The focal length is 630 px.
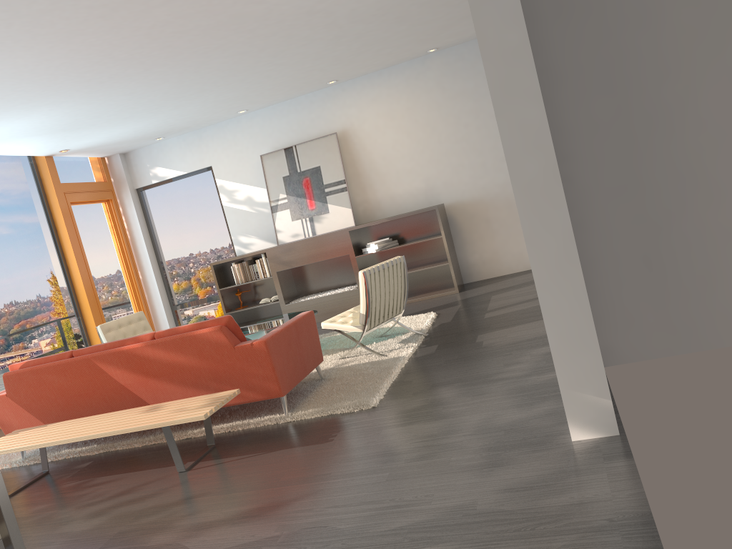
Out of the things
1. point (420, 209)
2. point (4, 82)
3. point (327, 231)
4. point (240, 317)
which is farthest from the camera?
point (240, 317)

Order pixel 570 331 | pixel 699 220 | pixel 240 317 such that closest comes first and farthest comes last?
pixel 570 331 → pixel 699 220 → pixel 240 317

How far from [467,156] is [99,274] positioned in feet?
18.3

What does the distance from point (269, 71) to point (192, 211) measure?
334 centimetres

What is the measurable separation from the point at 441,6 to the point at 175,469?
5027mm

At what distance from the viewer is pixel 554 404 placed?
11.8ft

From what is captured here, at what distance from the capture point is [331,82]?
8.68 meters

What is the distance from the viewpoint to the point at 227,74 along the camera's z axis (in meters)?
6.94

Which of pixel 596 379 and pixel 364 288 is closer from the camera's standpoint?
pixel 596 379

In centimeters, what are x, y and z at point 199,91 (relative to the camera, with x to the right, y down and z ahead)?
(-193, -206, 733)

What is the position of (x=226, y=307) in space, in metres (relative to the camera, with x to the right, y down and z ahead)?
(-2.02, 0.56, 9.20)

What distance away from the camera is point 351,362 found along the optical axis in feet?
18.8

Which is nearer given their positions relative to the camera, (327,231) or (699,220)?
(699,220)

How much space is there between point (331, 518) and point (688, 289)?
8.17 ft

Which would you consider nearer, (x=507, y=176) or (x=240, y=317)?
(x=507, y=176)

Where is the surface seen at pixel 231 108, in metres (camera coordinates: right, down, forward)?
(-1.84, -2.20, 8.68)

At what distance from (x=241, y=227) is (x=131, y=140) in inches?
77.8

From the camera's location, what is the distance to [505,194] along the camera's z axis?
8.54 metres

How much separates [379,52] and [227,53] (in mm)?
2209

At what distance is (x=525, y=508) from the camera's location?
257cm

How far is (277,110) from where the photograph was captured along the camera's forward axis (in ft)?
30.1

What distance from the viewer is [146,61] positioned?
5.81m

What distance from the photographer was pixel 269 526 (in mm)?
2998
